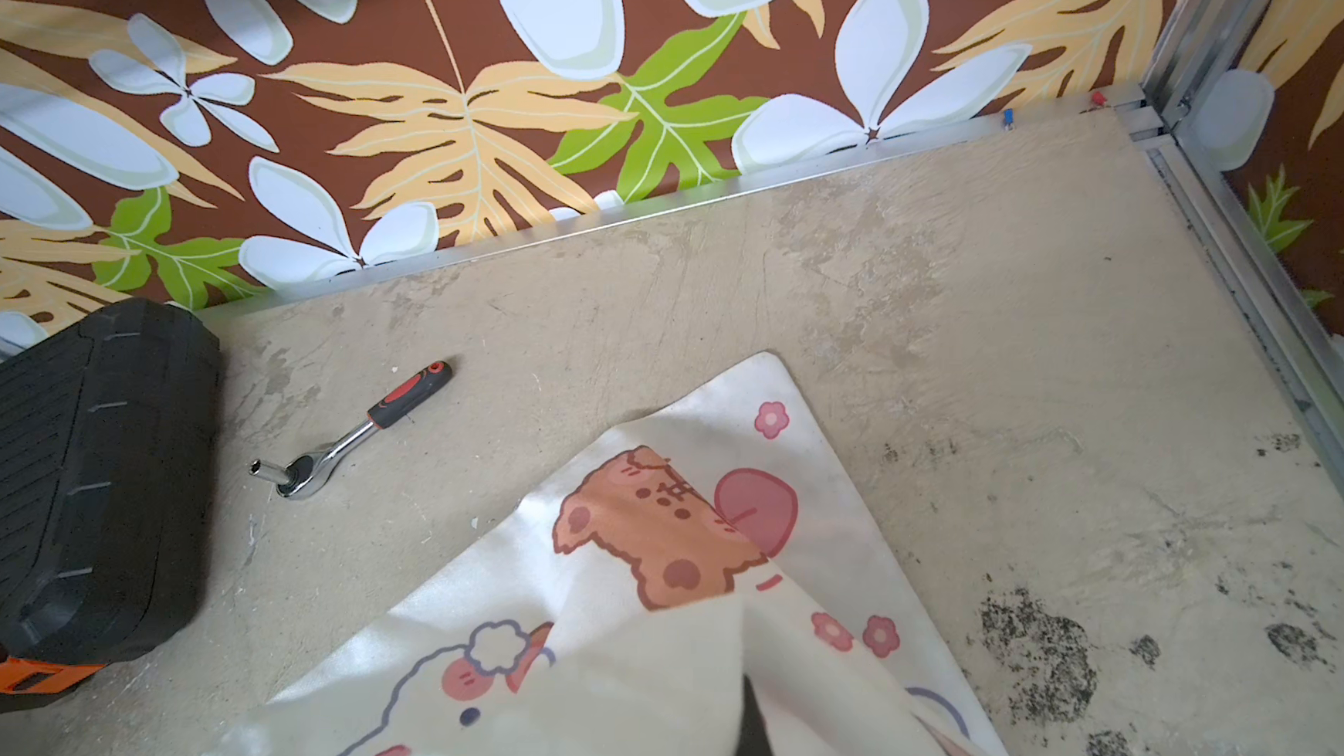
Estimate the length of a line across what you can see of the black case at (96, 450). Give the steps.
Physical size ≈ 26.3 cm
Opposite edges: (96, 311), (96, 664)
Size in pixels = 664 - 311 = 353 px
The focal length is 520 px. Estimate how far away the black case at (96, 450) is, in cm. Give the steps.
Distance from the camera = focal length × physical size / size in pixels = 520 × 26.3 / 353 = 38.7 cm
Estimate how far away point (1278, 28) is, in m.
0.336
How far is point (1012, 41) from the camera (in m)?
0.381
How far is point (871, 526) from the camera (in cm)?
29.6
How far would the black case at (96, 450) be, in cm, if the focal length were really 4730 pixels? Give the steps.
Distance from the camera = focal length × physical size / size in pixels = 4730 × 26.3 / 353 = 352.4 cm
